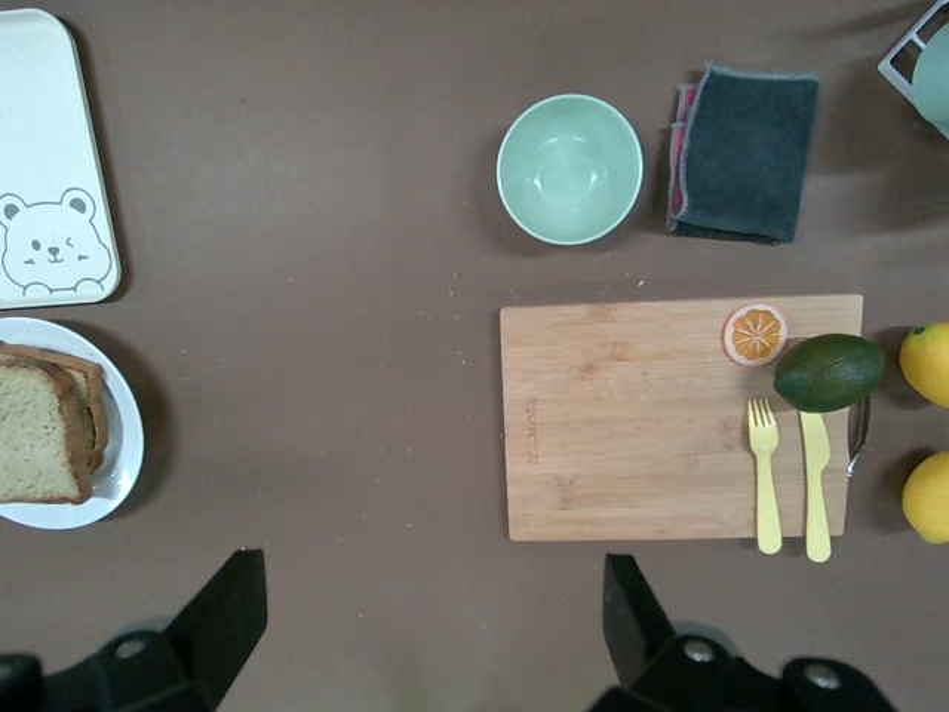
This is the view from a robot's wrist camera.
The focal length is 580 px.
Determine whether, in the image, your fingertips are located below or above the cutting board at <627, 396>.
The fingertips appear below the cutting board at <627, 396> in the image.
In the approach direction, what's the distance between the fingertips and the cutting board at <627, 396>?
For the fingertips to be even with the cutting board at <627, 396>, the arm must advance 380 mm.
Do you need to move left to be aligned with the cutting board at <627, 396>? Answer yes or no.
No
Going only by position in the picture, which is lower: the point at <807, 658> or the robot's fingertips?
In the picture, the point at <807, 658> appears lower than the robot's fingertips.
